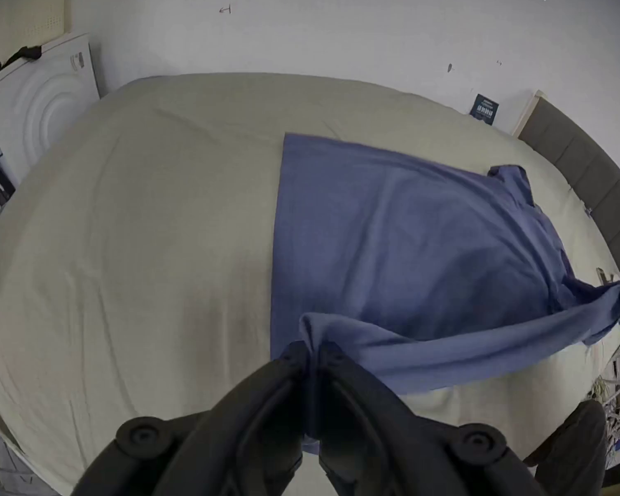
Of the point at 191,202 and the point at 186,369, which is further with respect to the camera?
the point at 191,202

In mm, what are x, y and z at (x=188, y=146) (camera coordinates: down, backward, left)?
(-175, -343, 210)

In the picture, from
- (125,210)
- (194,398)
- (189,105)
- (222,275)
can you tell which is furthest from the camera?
(189,105)

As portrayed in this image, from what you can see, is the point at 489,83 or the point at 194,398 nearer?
the point at 194,398

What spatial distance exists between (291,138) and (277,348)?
0.324 metres

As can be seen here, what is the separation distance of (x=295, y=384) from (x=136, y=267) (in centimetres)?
23.1

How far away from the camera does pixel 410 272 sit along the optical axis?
0.250 m

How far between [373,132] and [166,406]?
0.545m

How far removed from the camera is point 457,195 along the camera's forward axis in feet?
1.156

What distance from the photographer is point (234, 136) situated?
0.368 meters

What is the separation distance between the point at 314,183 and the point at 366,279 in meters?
0.152

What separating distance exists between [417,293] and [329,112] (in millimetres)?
441

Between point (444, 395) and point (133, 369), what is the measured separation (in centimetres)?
29.8

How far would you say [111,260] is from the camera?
212 mm

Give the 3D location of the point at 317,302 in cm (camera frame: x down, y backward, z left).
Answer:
(5.2, -22.0, -0.7)

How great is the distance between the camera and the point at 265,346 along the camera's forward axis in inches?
7.54

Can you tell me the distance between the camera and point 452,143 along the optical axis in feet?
1.651

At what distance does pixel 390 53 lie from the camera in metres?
0.700

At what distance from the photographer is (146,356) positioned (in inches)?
6.55

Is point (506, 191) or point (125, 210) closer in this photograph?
point (125, 210)

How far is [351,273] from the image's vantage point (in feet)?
0.790

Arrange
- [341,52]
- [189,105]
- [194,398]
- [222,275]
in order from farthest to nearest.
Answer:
[341,52] > [189,105] > [222,275] > [194,398]

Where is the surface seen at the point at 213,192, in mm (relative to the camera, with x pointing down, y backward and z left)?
(-73, -286, 127)
